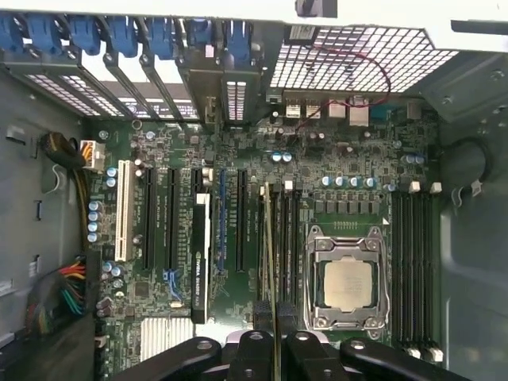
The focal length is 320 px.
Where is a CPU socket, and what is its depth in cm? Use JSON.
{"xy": [344, 269], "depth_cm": 28.0}
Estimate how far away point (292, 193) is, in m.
0.28
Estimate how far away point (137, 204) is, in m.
0.28
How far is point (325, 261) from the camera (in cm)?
28.2
